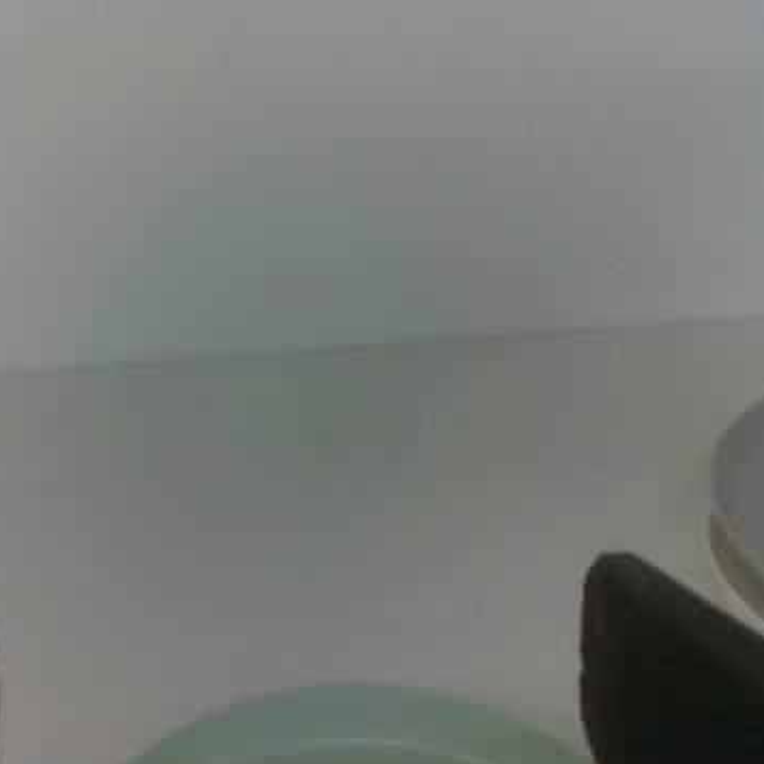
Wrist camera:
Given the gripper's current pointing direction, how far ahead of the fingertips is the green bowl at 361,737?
Roughly 0.177 m ahead of the tips.
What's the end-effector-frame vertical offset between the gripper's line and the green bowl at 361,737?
It's 0.166 m down.
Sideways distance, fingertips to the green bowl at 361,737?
0.031 m to the right.
